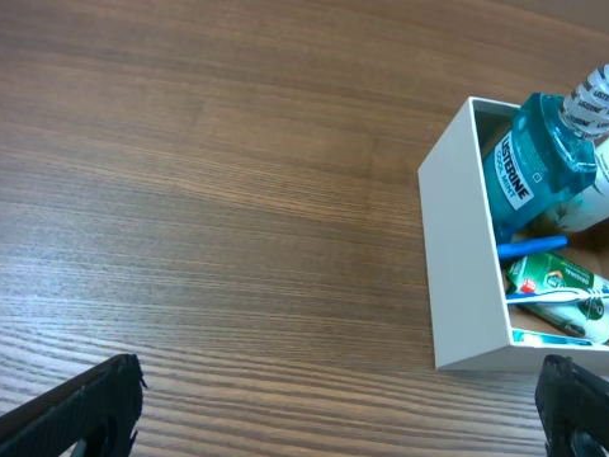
1. Is the gripper going to be short of the blue mouthwash bottle @ <539, 166> even after moving 40 centimetres in the direction it points?
No.
2. Does the blue mouthwash bottle @ <539, 166> appear on the left or right relative to the tool tip?
Right.
